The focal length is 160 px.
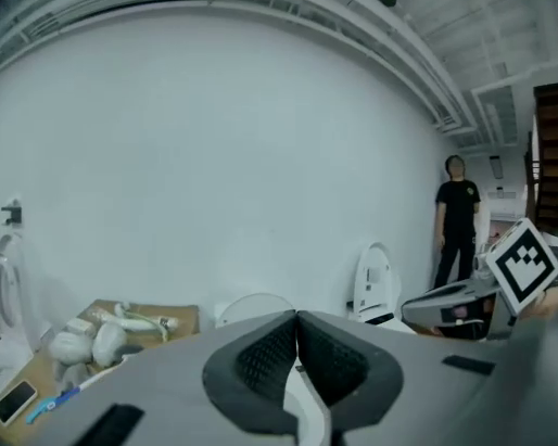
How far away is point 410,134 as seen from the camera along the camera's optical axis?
51.03 inches

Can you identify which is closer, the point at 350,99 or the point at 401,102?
the point at 350,99

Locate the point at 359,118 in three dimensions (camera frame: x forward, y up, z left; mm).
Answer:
(1067, 826, -614)

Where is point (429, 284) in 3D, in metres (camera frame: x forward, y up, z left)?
(1.517, -0.792, -1.912)

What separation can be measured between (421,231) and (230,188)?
1.868 meters

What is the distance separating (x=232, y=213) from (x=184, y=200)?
25.0 centimetres

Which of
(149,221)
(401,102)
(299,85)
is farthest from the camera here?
(401,102)

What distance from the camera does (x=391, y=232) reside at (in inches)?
47.08

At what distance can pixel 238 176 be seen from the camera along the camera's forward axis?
0.826 metres

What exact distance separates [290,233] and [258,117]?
2.265 ft

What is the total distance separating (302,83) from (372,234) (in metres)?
1.212

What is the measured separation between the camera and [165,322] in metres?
0.554

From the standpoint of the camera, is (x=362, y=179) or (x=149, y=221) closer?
(x=149, y=221)

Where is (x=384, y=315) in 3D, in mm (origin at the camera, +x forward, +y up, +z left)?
(935, -668, -752)

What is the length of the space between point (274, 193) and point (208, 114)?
1.850ft

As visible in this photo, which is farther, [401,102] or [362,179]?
[401,102]

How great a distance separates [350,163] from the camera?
1038mm

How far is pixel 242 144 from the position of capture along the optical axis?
0.826m

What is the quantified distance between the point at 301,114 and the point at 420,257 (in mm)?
1824

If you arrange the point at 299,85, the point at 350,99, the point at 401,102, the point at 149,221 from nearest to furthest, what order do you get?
the point at 149,221 → the point at 299,85 → the point at 350,99 → the point at 401,102

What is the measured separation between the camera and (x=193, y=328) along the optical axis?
614 mm

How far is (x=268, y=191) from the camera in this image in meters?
0.877

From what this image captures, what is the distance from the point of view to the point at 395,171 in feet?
3.943
